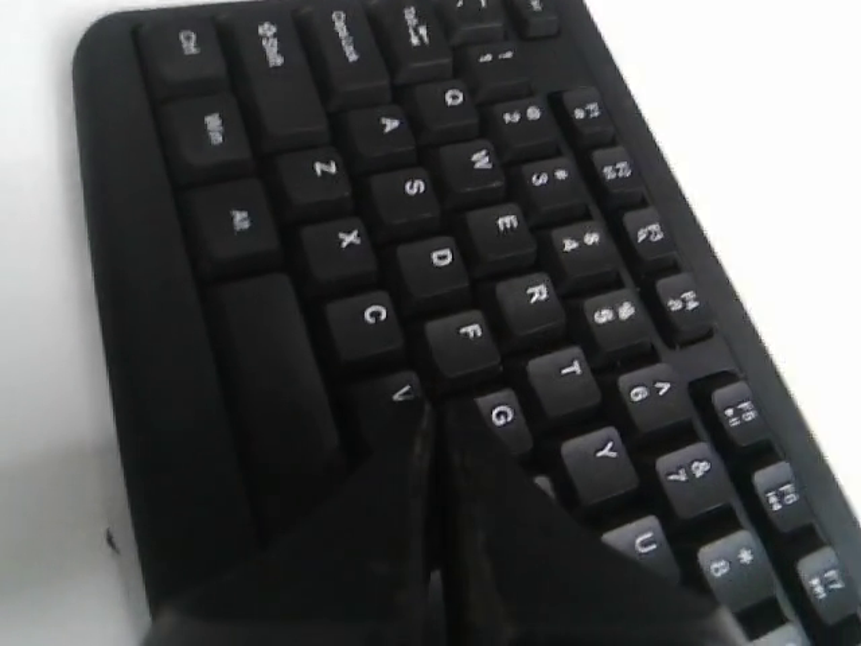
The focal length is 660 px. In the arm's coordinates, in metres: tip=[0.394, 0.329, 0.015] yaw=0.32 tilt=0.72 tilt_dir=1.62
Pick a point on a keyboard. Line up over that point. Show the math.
Keyboard: pixel (269, 337)
Where the gripper would land: (422, 484)
Gap right in the image ≈ -0.032 m
Gap up in the image ≈ 0.028 m
Image right, in the arm's axes = (cos(yaw), sin(yaw)) = (cos(0.32), sin(0.32)) = (0.949, 0.315)
Image up, in the arm's axes = (-sin(yaw), cos(yaw)) = (-0.315, 0.949)
Move = gap right × image right + gap up × image up = -0.032 × (0.949, 0.315) + 0.028 × (-0.315, 0.949) = (-0.039, 0.016) m
Goal = tip + move = (0.394, 0.329) + (-0.039, 0.016) = (0.355, 0.345) m
Distance to move = √((-0.039)² + 0.016²) = 0.042 m
Lined up before the move (within 0.02 m)? 0.042 ≥ 0.02, so no
